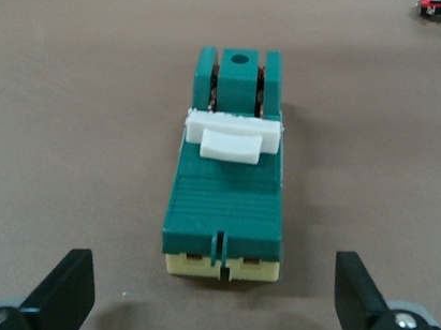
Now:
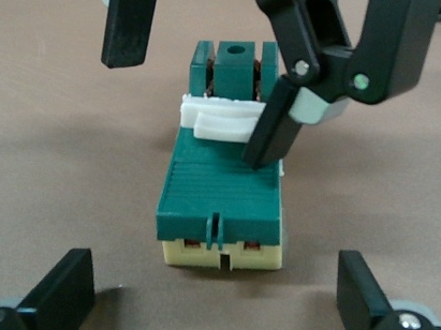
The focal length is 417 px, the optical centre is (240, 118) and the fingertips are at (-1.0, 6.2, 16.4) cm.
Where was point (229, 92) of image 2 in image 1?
[232, 106]
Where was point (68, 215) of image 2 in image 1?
[71, 219]
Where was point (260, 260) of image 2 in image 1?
[258, 273]
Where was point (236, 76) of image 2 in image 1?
[240, 88]
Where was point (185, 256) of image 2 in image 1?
[186, 267]
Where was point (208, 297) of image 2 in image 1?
[208, 307]
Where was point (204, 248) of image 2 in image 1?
[207, 262]
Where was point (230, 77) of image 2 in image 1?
[233, 89]
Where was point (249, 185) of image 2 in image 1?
[252, 203]
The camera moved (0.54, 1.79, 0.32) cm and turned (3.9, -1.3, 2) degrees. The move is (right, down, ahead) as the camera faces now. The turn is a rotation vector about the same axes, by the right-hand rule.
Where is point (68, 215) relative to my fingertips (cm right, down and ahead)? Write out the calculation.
In image 1: (71, 219)
Lens distortion: small
Corrected for the turn = (71, 219) rotated by (-3.9, 1.3, -2) degrees = (83, 254)
Disparity in y = 254 - 215 = 39 px
Pixels from centre = 254 - 118 = 136 px
Depth = (focal length × move down - pixels from centre × move ahead) / disparity = (417 × 1.79 - 136 × 0.32) / 39 = (746.43 - 43.52) / 39 = 702.91 / 39 = 18.0 cm
Right of the camera = (x - centre x) × depth / focal length = (68 - 240) × 18.0 / 417 = -7.4 cm
Down from the camera = (y - centre y) × depth / focal length = (215 - 118) × 18.0 / 417 = 4.2 cm
From the fingertips = (right, down, depth) - fingertips = (-7.4, 4.2, 18.0) - (-1.0, 6.2, 16.4) = (-6.4, -2.0, 1.6) cm
Between the fingers? no
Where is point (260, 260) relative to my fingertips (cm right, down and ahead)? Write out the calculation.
In image 1: (258, 273)
Lens distortion: small
Corrected for the turn = (258, 273) rotated by (-3.9, 1.3, -2) degrees = (274, 306)
Disparity in y = 306 - 260 = 46 px
Pixels from centre = 306 - 118 = 188 px
Depth = (focal length × move down - pixels from centre × move ahead) / disparity = (417 × 1.79 - 188 × 0.32) / 46 = (746.43 - 60.16) / 46 = 686.27 / 46 = 14.9 cm
Right of the camera = (x - centre x) × depth / focal length = (260 - 240) × 14.9 / 417 = 0.7 cm
Down from the camera = (y - centre y) × depth / focal length = (260 - 118) × 14.9 / 417 = 5.1 cm
From the fingertips = (right, down, depth) - fingertips = (0.7, 5.1, 14.9) - (-1.0, 6.2, 16.4) = (1.7, -1.1, -1.5) cm
Between the fingers? maybe
